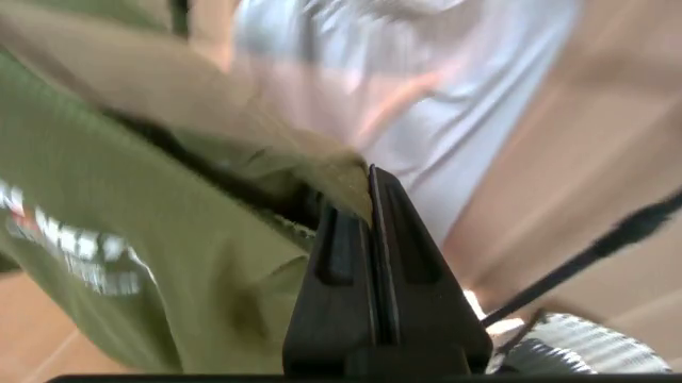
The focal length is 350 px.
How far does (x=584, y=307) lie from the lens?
2.232ft

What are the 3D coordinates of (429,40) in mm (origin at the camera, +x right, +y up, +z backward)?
(97, 162, -368)

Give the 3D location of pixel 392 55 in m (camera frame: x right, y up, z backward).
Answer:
(0.057, 0.146, -0.368)

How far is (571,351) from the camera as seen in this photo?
69.2 cm

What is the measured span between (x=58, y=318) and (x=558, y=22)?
1.260 meters

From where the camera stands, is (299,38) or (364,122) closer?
(299,38)

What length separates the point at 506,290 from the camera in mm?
781

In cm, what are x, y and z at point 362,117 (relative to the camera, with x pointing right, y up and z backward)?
(3.0, 9.4, -43.6)

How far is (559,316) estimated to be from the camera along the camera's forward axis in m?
0.723

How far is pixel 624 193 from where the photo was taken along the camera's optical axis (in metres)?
0.649

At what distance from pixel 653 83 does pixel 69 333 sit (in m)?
1.350

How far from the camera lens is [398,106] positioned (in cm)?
43.5

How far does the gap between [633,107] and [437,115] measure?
1.115 feet

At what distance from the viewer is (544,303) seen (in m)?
0.729

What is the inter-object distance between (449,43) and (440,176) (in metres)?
0.267

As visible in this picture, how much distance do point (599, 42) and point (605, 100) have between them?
0.103 metres

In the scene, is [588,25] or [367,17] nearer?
[367,17]

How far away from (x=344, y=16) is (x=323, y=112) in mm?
118

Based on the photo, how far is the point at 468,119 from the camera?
0.485m

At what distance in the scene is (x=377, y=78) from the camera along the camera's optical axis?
0.387 m
